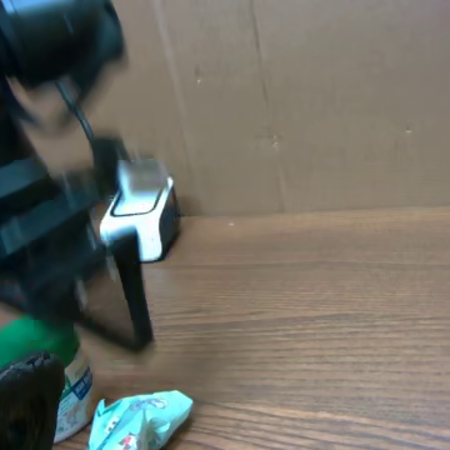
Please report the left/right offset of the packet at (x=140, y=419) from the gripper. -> left by 8.9 cm
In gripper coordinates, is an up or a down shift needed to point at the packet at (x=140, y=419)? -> down
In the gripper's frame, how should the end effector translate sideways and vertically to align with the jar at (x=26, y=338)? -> left by 18.6 cm, then down by 13.6 cm
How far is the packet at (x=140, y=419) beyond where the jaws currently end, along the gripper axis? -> 12.3 cm
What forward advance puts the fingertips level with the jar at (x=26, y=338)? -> 16.9 cm
